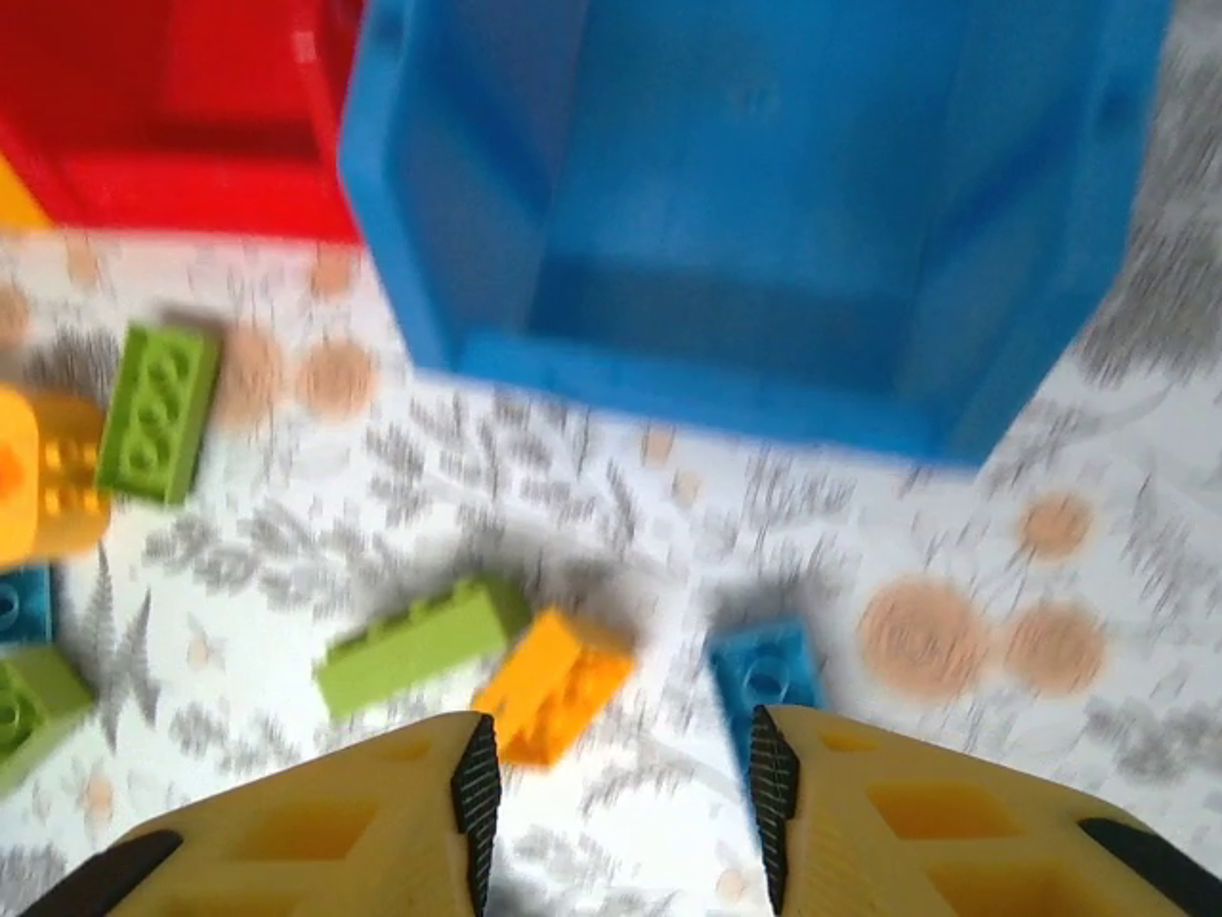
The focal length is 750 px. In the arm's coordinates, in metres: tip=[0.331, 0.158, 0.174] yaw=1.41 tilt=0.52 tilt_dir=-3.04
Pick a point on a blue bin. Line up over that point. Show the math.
Blue bin: pixel (833, 220)
Spot straight below the gripper: (691, 594)
Offset right in the image ≈ 0.050 m
Offset up in the image ≈ 0.122 m
Image right, in the arm's axes = (cos(yaw), sin(yaw)) = (cos(1.41), sin(1.41)) = (0.160, 0.987)
Image up, in the arm's axes = (-sin(yaw), cos(yaw)) = (-0.987, 0.160)
Move = offset right * image right + offset up * image up = 0.050 * (0.160, 0.987) + 0.122 * (-0.987, 0.160) = (-0.112, 0.069) m
Target = tip + move = (0.331, 0.158) + (-0.112, 0.069) = (0.219, 0.227) m
Distance to move = sqrt((-0.112)^2 + 0.069^2) = 0.132 m
Lined up before the move (within 0.02 m)? 0.132 >= 0.02, so no
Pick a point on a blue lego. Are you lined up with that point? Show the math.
Blue lego: pixel (760, 663)
Spot straight below the gripper: (691, 594)
Offset right in the image ≈ 0.021 m
Offset up in the image ≈ -0.019 m
Image right, in the arm's axes = (cos(yaw), sin(yaw)) = (cos(1.41), sin(1.41)) = (0.160, 0.987)
Image up, in the arm's axes = (-sin(yaw), cos(yaw)) = (-0.987, 0.160)
Move = offset right * image right + offset up * image up = 0.021 * (0.160, 0.987) + (-0.019) * (-0.987, 0.160) = (0.022, 0.018) m
Target = tip + move = (0.331, 0.158) + (0.022, 0.018) = (0.353, 0.176) m
Distance to move = sqrt(0.022^2 + 0.018^2) = 0.028 m
Lined up (within 0.02 m)? 0.028 >= 0.02, so no
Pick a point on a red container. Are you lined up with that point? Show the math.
Red container: pixel (155, 113)
Spot straight below the gripper: (691, 594)
Offset right in the image ≈ -0.196 m
Offset up in the image ≈ 0.181 m
Image right, in the arm's axes = (cos(yaw), sin(yaw)) = (cos(1.41), sin(1.41)) = (0.160, 0.987)
Image up, in the arm's axes = (-sin(yaw), cos(yaw)) = (-0.987, 0.160)
Move = offset right * image right + offset up * image up = -0.196 * (0.160, 0.987) + 0.181 * (-0.987, 0.160) = (-0.210, -0.164) m
Target = tip + move = (0.331, 0.158) + (-0.210, -0.164) = (0.121, -0.006) m
Distance to move = sqrt((-0.210)^2 + (-0.164)^2) = 0.266 m
Lined up (within 0.02 m)? 0.266 >= 0.02, so no
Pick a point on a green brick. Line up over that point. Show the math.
Green brick: pixel (167, 371)
Spot straight below the gripper: (691, 594)
Offset right in the image ≈ -0.191 m
Offset up in the image ≈ 0.083 m
Image right, in the arm's axes = (cos(yaw), sin(yaw)) = (cos(1.41), sin(1.41)) = (0.160, 0.987)
Image up, in the arm's axes = (-sin(yaw), cos(yaw)) = (-0.987, 0.160)
Move = offset right * image right + offset up * image up = -0.191 * (0.160, 0.987) + 0.083 * (-0.987, 0.160) = (-0.112, -0.175) m
Target = tip + move = (0.331, 0.158) + (-0.112, -0.175) = (0.219, -0.017) m
Distance to move = sqrt((-0.112)^2 + (-0.175)^2) = 0.208 m
Lined up before the move (within 0.02 m)? 0.208 >= 0.02, so no
